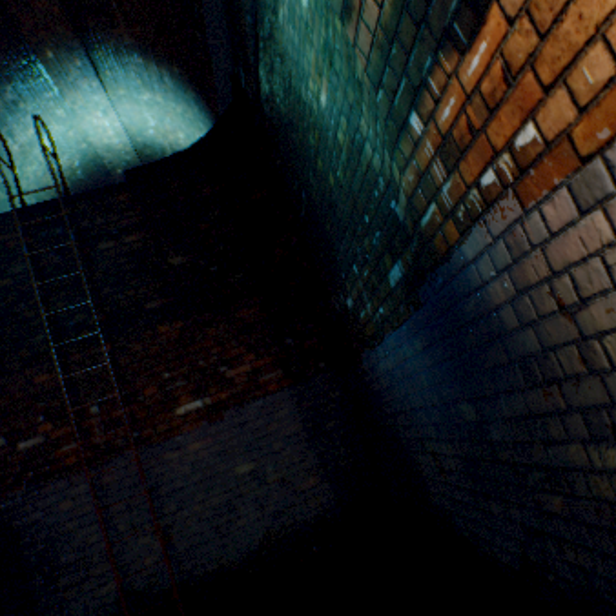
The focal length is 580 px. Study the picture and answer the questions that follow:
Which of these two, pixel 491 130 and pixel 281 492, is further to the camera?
pixel 281 492

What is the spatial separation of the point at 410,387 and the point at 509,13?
250 centimetres

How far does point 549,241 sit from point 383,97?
38.6 inches

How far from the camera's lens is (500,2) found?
1290 millimetres

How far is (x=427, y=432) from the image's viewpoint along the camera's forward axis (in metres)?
3.45

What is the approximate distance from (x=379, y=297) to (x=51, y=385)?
3931mm

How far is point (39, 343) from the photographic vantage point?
616cm

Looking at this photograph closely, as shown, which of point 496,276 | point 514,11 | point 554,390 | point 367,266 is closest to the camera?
point 514,11

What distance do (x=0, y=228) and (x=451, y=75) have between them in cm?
587

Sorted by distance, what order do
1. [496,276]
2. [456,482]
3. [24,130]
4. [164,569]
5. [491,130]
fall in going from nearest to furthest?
[491,130] < [496,276] < [456,482] < [164,569] < [24,130]

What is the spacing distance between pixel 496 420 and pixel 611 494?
2.33 feet

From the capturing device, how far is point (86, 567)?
5.77 m

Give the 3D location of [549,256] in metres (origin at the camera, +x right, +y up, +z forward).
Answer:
(0.65, 0.14, 1.49)

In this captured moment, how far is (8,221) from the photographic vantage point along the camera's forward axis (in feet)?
21.0

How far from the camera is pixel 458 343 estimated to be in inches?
96.1

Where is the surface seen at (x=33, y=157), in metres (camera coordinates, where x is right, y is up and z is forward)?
(-5.83, 3.28, 13.53)

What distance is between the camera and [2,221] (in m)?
6.38

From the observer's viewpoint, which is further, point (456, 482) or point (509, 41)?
point (456, 482)

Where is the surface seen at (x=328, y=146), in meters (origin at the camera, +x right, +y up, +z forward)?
(0.15, 0.99, 3.55)

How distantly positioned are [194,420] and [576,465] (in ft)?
15.7

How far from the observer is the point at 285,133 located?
4.86 meters

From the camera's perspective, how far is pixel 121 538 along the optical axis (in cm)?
583

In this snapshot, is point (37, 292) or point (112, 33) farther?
point (112, 33)
